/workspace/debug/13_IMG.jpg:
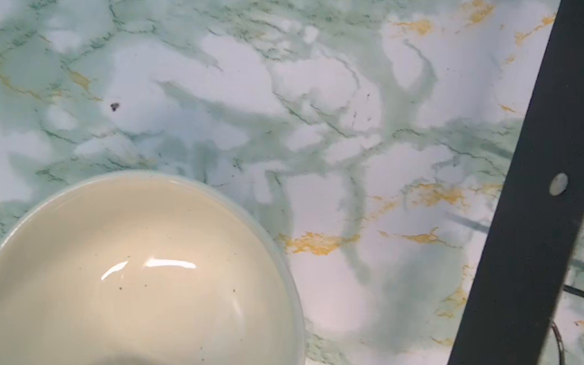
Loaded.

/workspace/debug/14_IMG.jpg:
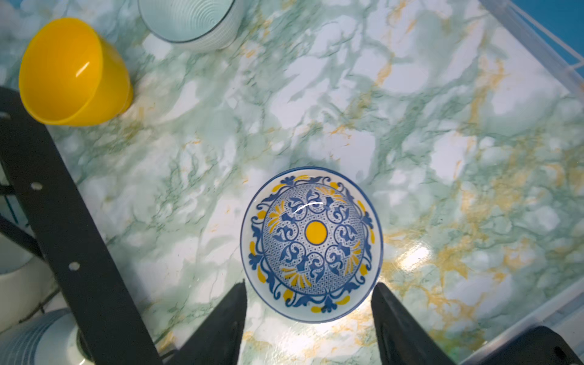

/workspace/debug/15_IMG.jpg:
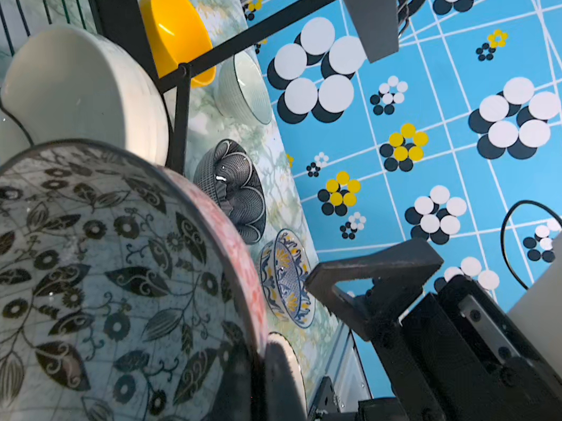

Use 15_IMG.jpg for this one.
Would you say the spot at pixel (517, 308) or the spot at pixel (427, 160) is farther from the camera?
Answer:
spot at pixel (427, 160)
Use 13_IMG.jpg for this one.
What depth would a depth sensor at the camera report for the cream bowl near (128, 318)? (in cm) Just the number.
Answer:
18.1
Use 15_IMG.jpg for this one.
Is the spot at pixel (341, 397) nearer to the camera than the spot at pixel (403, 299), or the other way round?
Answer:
spot at pixel (403, 299)
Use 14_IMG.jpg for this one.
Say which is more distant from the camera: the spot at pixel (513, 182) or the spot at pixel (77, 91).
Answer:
spot at pixel (77, 91)
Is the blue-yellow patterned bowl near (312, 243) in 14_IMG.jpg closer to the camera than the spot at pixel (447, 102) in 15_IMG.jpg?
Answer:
yes
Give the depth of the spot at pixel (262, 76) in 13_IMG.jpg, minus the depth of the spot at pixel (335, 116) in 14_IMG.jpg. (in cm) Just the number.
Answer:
-3.9
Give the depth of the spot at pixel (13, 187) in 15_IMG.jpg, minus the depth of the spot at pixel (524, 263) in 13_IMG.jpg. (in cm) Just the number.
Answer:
-2.5
